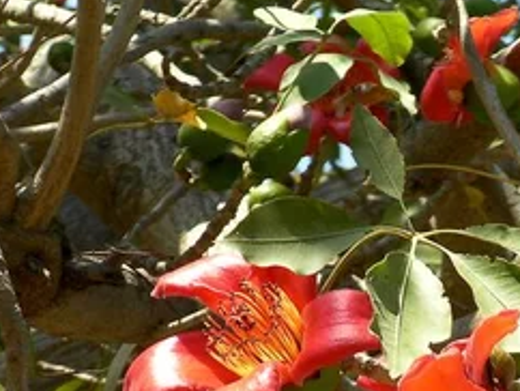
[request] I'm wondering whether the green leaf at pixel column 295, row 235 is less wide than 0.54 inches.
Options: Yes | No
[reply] No
